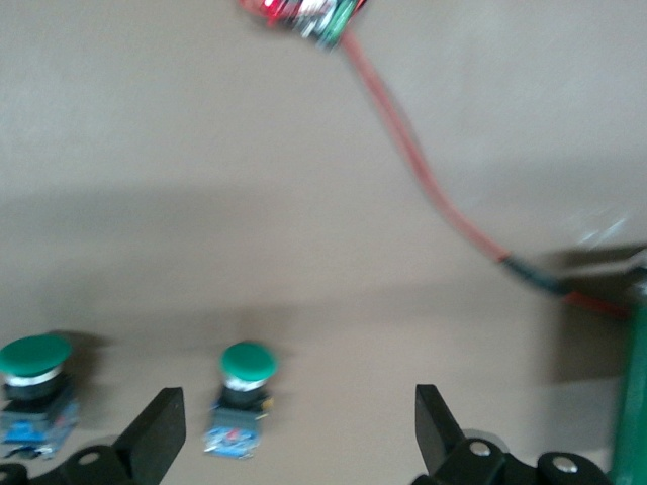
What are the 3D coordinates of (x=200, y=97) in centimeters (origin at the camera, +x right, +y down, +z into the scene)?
(-8.0, -9.5, 24.7)

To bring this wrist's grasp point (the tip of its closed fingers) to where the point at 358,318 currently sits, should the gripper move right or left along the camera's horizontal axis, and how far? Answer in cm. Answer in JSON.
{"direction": "right", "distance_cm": 3.4}

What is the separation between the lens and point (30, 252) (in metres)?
0.26

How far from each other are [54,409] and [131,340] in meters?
0.07

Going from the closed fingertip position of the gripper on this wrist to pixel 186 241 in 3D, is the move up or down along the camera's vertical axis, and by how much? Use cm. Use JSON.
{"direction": "up", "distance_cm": 6.6}

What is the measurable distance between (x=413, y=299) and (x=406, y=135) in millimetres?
119

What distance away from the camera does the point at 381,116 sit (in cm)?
25.9

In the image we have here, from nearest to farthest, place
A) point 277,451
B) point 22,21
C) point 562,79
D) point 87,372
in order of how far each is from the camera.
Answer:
point 22,21, point 562,79, point 87,372, point 277,451

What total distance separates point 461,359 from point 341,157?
0.18 m

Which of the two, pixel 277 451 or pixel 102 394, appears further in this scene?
pixel 277 451

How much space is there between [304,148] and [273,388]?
18.4 cm

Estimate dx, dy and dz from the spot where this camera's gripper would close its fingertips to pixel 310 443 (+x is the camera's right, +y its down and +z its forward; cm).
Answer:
(-0.3, 9.9, 15.6)

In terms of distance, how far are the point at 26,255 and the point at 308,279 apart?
19.2cm

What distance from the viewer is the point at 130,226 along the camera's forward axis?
0.864ft

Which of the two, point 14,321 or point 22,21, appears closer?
point 22,21

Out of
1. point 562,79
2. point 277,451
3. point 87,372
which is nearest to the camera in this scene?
point 562,79

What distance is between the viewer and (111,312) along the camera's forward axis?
0.912 feet

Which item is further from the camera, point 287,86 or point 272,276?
point 272,276

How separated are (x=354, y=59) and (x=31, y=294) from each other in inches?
10.66

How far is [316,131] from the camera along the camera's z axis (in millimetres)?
258

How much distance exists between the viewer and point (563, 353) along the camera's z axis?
0.32m

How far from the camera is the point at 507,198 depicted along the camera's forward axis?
0.921 ft

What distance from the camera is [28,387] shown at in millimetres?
253

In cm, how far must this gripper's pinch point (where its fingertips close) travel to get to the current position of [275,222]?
13.5

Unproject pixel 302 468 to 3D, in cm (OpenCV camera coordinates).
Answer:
(-2.0, 18.6, 32.6)

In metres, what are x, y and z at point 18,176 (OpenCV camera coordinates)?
(-0.198, -0.045, 0.249)

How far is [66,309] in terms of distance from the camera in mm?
275
